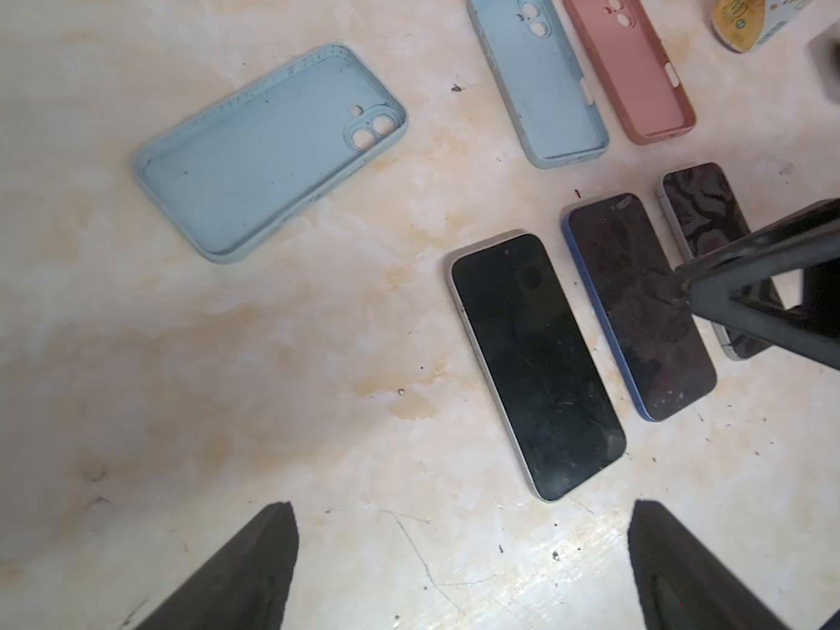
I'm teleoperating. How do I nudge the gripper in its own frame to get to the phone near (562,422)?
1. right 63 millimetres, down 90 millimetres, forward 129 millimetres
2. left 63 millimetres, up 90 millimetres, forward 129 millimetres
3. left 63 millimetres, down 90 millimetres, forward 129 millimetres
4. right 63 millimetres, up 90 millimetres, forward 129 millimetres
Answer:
1
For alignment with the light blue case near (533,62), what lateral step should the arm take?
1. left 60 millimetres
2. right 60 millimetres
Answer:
2
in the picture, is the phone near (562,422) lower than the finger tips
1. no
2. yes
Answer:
1
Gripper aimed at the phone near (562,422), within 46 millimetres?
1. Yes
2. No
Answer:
2
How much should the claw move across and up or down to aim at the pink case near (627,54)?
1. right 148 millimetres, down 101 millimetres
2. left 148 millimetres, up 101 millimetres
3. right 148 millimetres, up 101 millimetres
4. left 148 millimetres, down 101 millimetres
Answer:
3
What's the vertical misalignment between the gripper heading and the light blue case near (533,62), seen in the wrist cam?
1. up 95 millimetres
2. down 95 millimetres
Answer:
1
